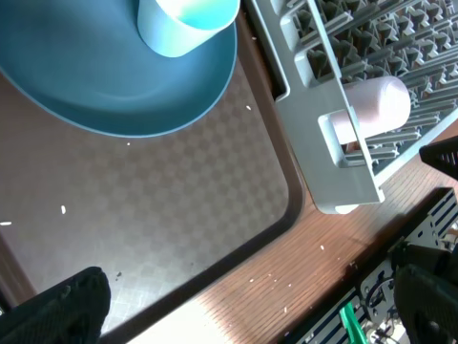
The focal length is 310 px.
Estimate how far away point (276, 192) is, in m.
0.38
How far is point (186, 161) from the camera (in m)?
0.32
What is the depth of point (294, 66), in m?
0.33
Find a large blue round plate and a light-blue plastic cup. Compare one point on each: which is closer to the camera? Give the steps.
Large blue round plate: at (66, 47), depth ≈ 26.4 cm
Light-blue plastic cup: at (177, 23), depth ≈ 22.8 cm
Compare the depths: 22.8 < 26.4
Closer to the camera: light-blue plastic cup
